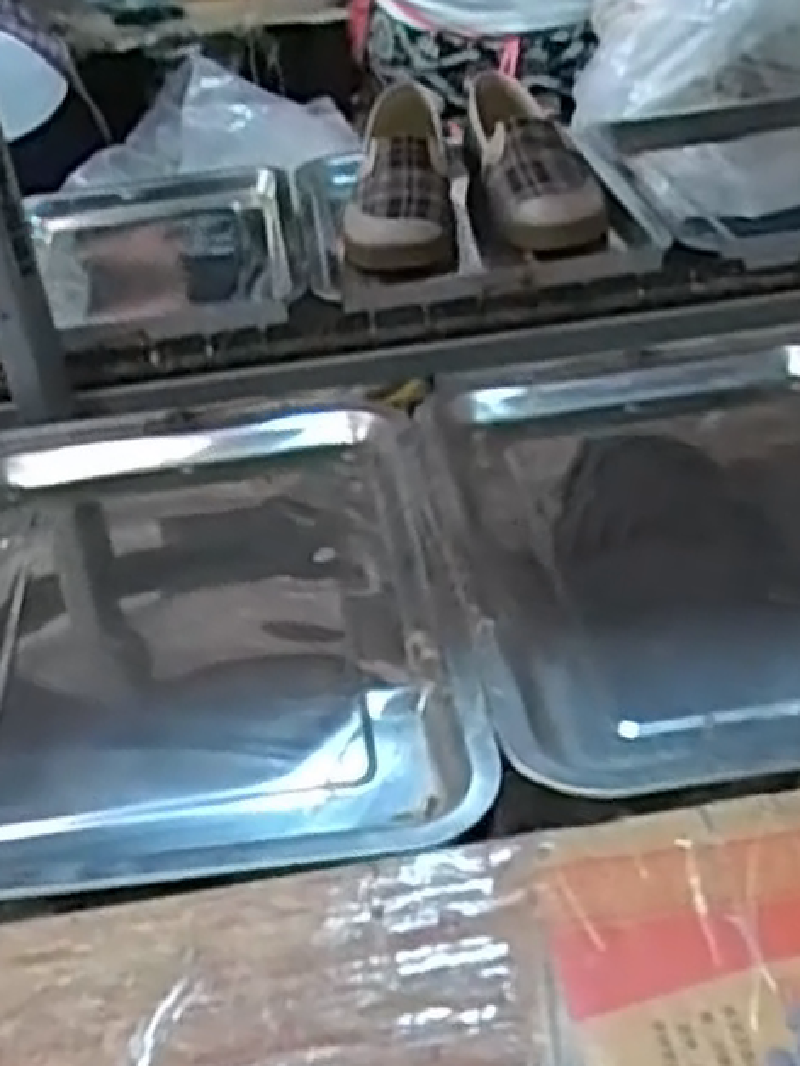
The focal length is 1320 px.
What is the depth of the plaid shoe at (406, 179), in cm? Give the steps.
Edges: (400, 81), (400, 277)
True size across the line of sight ≈ 16.0 cm
Size in pixels = 277 − 81 = 196 px
Distance = focal length × true size / size in pixels = 1320 × 16.0 / 196 = 107.8 cm
